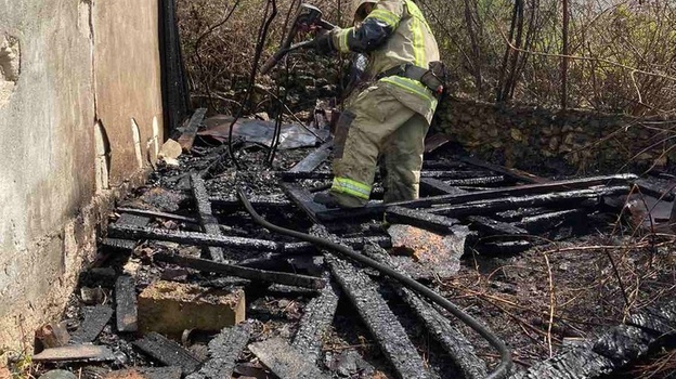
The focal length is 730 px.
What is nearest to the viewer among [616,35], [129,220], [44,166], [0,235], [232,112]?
[0,235]

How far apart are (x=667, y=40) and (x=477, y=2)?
2068 millimetres

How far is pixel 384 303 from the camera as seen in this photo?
399 centimetres

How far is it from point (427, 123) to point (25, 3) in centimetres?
328

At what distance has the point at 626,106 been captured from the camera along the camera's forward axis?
23.6ft

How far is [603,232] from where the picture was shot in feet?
18.8

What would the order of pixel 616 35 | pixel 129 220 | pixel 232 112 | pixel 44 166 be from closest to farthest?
pixel 44 166
pixel 129 220
pixel 616 35
pixel 232 112

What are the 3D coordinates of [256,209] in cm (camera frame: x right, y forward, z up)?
(-63, 568, -15)

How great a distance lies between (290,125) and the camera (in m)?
8.43

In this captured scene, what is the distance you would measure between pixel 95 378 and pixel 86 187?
4.91 feet

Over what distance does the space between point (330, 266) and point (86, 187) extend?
1.59 m

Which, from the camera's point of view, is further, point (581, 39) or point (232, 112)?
point (232, 112)

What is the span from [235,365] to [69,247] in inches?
53.0

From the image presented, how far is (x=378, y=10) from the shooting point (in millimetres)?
5504

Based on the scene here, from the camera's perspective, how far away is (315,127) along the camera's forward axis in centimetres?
881

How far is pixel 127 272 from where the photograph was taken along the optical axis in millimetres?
4457

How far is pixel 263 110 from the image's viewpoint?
30.8 feet

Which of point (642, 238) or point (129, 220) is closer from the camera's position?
point (642, 238)

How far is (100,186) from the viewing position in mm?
4895

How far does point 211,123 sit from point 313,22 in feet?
8.66

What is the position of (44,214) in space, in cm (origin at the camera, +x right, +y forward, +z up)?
(-149, 372, -13)

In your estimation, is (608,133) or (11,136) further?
(608,133)

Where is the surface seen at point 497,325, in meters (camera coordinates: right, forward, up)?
(0.89, 4.07, -0.75)
